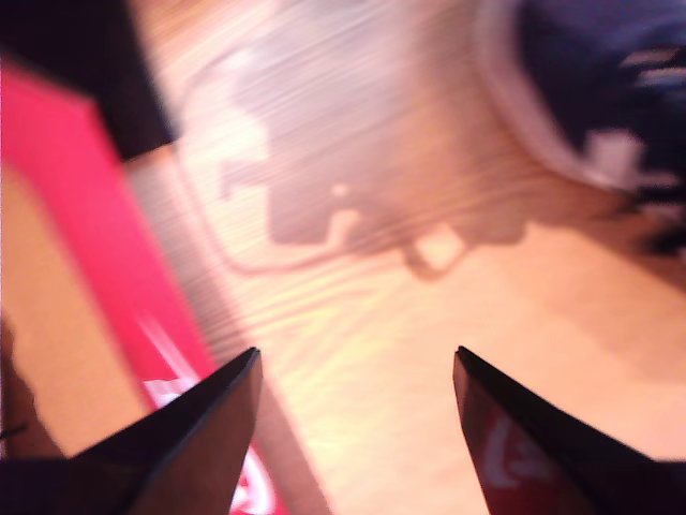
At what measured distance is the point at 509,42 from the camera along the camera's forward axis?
0.260m

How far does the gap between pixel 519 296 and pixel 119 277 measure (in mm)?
204

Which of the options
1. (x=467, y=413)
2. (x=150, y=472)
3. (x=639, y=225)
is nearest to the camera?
(x=150, y=472)

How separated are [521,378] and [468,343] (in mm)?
35

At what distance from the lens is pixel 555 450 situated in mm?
82

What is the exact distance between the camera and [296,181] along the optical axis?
27.4cm

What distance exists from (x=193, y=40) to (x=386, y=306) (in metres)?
0.184

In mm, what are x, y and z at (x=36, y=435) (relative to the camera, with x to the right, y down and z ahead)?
(-173, 98, 271)

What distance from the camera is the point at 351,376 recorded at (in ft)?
0.901

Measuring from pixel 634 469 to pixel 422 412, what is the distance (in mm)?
219

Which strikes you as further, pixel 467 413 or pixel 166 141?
pixel 166 141

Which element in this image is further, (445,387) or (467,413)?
(445,387)

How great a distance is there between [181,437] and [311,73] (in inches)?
9.08

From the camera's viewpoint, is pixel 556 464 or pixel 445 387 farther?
pixel 445 387

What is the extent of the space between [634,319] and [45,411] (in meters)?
0.329

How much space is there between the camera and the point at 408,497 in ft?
0.902

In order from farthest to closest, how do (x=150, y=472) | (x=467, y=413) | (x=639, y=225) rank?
(x=639, y=225)
(x=467, y=413)
(x=150, y=472)

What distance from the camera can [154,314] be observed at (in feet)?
0.749

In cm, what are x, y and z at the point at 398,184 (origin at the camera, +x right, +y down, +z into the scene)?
(2.7, -4.1, 27.3)

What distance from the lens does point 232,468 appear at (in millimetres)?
107

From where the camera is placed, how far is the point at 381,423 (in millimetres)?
275

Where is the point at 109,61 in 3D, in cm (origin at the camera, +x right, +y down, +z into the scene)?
(-13.2, -10.8, 27.0)

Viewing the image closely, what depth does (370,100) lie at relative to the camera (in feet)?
0.893
